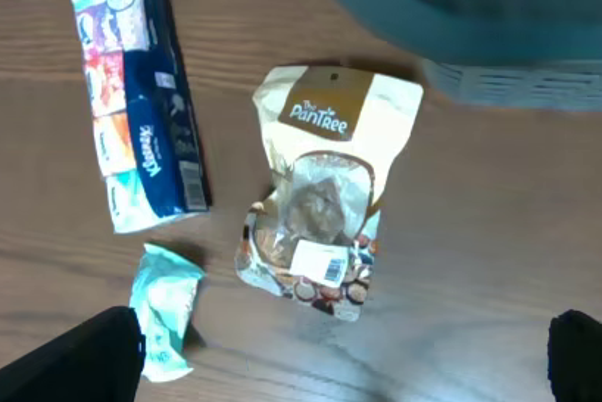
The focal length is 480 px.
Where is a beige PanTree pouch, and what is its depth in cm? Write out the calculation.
Location: (337, 112)
Edge pixels: (282, 295), (345, 68)
Span in the image = sqrt((345 - 282)^2 + (295 - 68)^2) = 236 px
Real span: about 21.0 cm
Distance = focal length * real span / span in the image = 480 * 21.0 / 236 = 42.7 cm
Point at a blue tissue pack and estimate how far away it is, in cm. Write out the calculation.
Location: (152, 167)
Edge pixels: (88, 96), (186, 77)
Span in the image = sqrt((186 - 88)^2 + (96 - 77)^2) = 100 px
Real span: about 9.1 cm
Distance = focal length * real span / span in the image = 480 * 9.1 / 100 = 43.7 cm
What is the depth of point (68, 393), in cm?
7.3
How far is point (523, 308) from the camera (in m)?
0.42
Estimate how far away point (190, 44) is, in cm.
49.0
